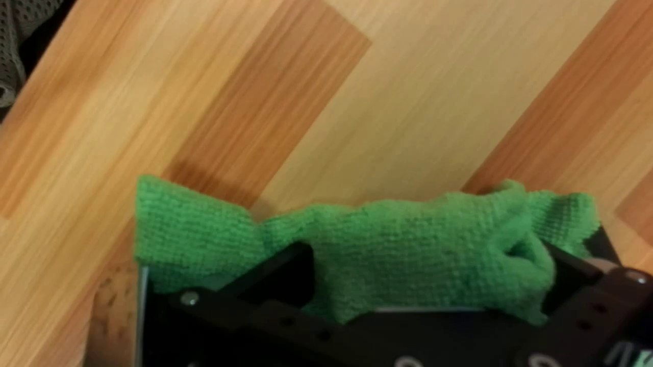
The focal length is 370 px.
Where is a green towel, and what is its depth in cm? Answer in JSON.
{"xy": [392, 250], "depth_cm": 11.6}
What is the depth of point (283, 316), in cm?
8.9
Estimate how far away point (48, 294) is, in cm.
13.2
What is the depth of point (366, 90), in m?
0.13
